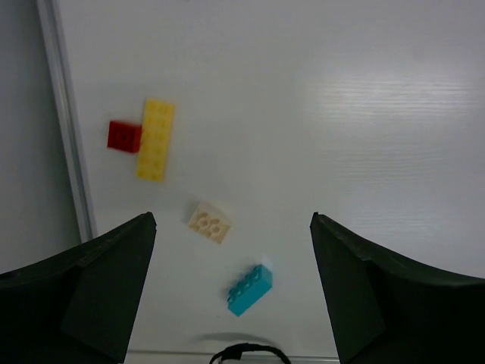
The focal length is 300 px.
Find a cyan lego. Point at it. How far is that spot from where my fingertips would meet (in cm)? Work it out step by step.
Where the fingertips would meet: pixel (231, 219), depth ≈ 14.9 cm
Cyan lego: pixel (256, 283), depth ≈ 36.0 cm
Ahead = object depth − fingertip depth = 36.0 − 14.9 = 21.1 cm
Right of the fingertips ≈ 2.0 cm
Down from the fingertips ≈ 10.5 cm
Total distance = √(ahead² + right² + down²) = √(21.1² + 2.0² + 10.5²) = 23.7 cm
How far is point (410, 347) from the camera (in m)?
0.07
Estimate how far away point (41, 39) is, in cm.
35.3
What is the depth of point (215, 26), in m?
0.31
